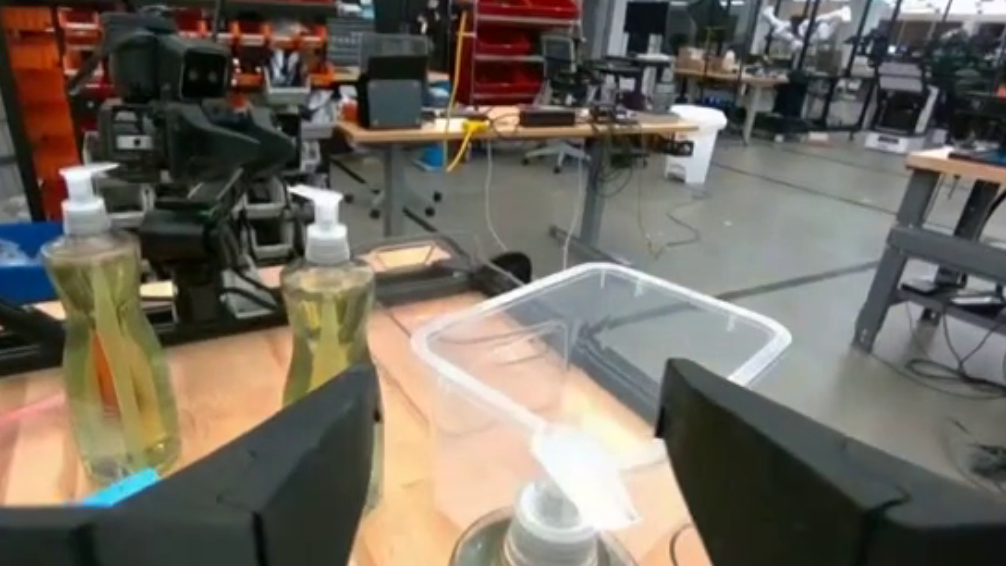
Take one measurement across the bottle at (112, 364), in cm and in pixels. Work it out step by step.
Real span ≈ 24.0 cm
Edges: (71, 169), (135, 471)
Span in the image = √((135 - 71)² + (471 - 169)²) = 309 px
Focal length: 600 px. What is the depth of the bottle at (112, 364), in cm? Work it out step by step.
Depth = focal length × real span / span in the image = 600 × 24.0 / 309 = 46.6 cm
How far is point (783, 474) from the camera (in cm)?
7.1
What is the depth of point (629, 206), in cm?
430.2
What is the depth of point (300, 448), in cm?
7.1
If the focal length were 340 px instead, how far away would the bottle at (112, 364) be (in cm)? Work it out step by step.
Depth = focal length × real span / span in the image = 340 × 24.0 / 309 = 26.4 cm
